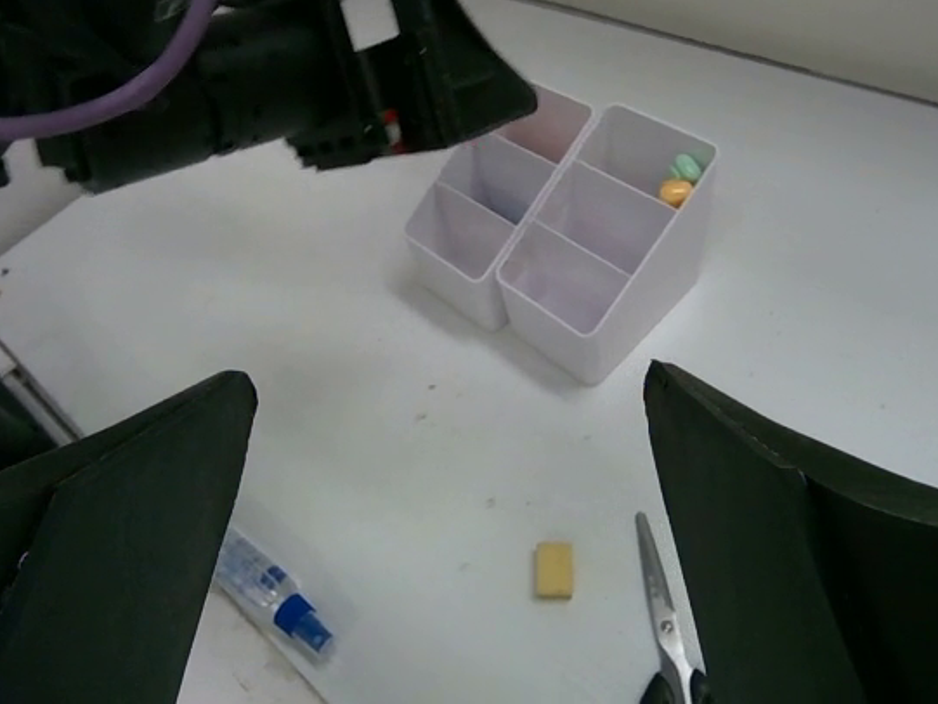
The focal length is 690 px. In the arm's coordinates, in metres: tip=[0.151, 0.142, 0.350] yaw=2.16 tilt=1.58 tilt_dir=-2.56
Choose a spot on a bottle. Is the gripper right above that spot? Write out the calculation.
Bottle: at (247, 574)
Spot straight below the gripper: (574, 689)
Gap right in the picture ≈ -0.216 m
Gap up in the picture ≈ 0.077 m
Picture right, in the arm's axes = (cos(yaw), sin(yaw)) = (cos(2.16), sin(2.16)) = (-0.556, 0.831)
Picture up, in the arm's axes = (-sin(yaw), cos(yaw)) = (-0.831, -0.556)
Move = gap right · picture right + gap up · picture up = -0.216 · (-0.556, 0.831) + 0.077 · (-0.831, -0.556) = (0.056, -0.222) m
Goal = tip + move = (0.151, 0.142) + (0.056, -0.222) = (0.207, -0.080) m
Distance to move = √(0.056² + (-0.222)²) = 0.229 m
Lined up (within 0.02 m)? 0.229 ≥ 0.02, so no
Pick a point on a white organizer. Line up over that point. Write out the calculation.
White organizer: at (543, 231)
Spot straight below the gripper: (574, 689)
Gap right in the picture ≈ 0.014 m (as if seen from straight overhead; perspective puts the point's pixel left of the landing spot)
Gap up in the picture ≈ 0.280 m
Picture right, in the arm's axes = (cos(yaw), sin(yaw)) = (cos(2.16), sin(2.16)) = (-0.556, 0.831)
Picture up, in the arm's axes = (-sin(yaw), cos(yaw)) = (-0.831, -0.556)
Move = gap right · picture right + gap up · picture up = 0.014 · (-0.556, 0.831) + 0.280 · (-0.831, -0.556) = (-0.240, -0.144) m
Goal = tip + move = (0.151, 0.142) + (-0.240, -0.144) = (-0.089, -0.002) m
Distance to move = √((-0.240)² + (-0.144)²) = 0.280 m
Lined up before the move (within 0.02 m)? 0.280 ≥ 0.02, so no
